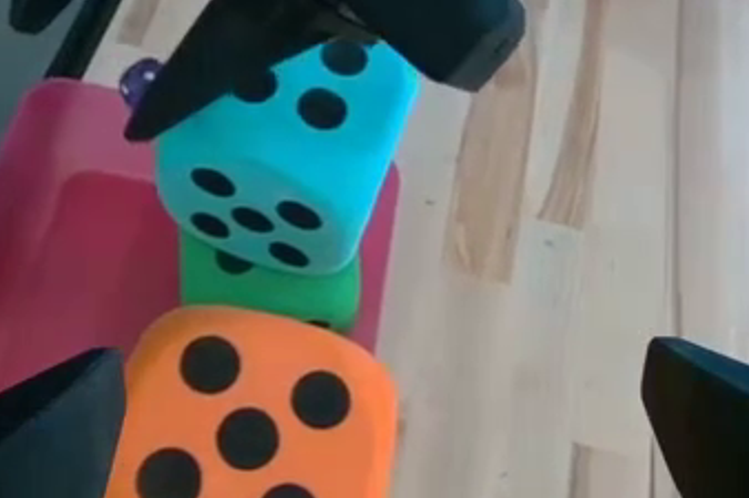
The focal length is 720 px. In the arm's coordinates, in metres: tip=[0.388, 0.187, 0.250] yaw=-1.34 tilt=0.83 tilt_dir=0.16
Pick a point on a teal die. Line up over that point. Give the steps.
Teal die: at (282, 142)
Spot straight below the gripper: (342, 493)
Error right in the image ≈ -0.020 m
Error up in the image ≈ 0.109 m
Image right, in the arm's axes = (cos(yaw), sin(yaw)) = (cos(-1.34), sin(-1.34)) = (0.229, -0.973)
Image up, in the arm's axes = (-sin(yaw), cos(yaw)) = (0.973, 0.229)
Move = error right * image right + error up * image up = -0.020 * (0.229, -0.973) + 0.109 * (0.973, 0.229) = (0.101, 0.044) m
Goal = tip + move = (0.388, 0.187) + (0.101, 0.044) = (0.489, 0.231) m
Distance to move = sqrt(0.101^2 + 0.044^2) = 0.110 m
Already lined up (within 0.02 m)? 0.110 >= 0.02, so no
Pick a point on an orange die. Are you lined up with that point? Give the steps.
Orange die: at (251, 452)
Spot straight below the gripper: (342, 493)
Error right in the image ≈ -0.025 m
Error up in the image ≈ 0.009 m
Image right, in the arm's axes = (cos(yaw), sin(yaw)) = (cos(-1.34), sin(-1.34)) = (0.229, -0.973)
Image up, in the arm's axes = (-sin(yaw), cos(yaw)) = (0.973, 0.229)
Move = error right * image right + error up * image up = -0.025 * (0.229, -0.973) + 0.009 * (0.973, 0.229) = (0.003, 0.026) m
Goal = tip + move = (0.388, 0.187) + (0.003, 0.026) = (0.391, 0.213) m
Distance to move = sqrt(0.003^2 + 0.026^2) = 0.026 m
Lined up (within 0.02 m)? 0.026 >= 0.02, so no
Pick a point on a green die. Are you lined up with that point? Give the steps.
Green die: at (273, 288)
Spot straight below the gripper: (342, 493)
Error right in the image ≈ -0.021 m
Error up in the image ≈ 0.094 m
Image right, in the arm's axes = (cos(yaw), sin(yaw)) = (cos(-1.34), sin(-1.34)) = (0.229, -0.973)
Image up, in the arm's axes = (-sin(yaw), cos(yaw)) = (0.973, 0.229)
Move = error right * image right + error up * image up = -0.021 * (0.229, -0.973) + 0.094 * (0.973, 0.229) = (0.087, 0.042) m
Goal = tip + move = (0.388, 0.187) + (0.087, 0.042) = (0.475, 0.229) m
Distance to move = sqrt(0.087^2 + 0.042^2) = 0.097 m
Lined up (within 0.02 m)? 0.097 >= 0.02, so no
